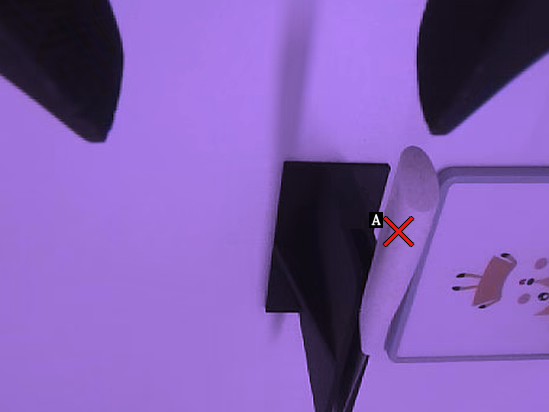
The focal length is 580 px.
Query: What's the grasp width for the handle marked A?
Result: 2.2 centimeters
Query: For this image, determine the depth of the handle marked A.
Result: 27.4 centimeters
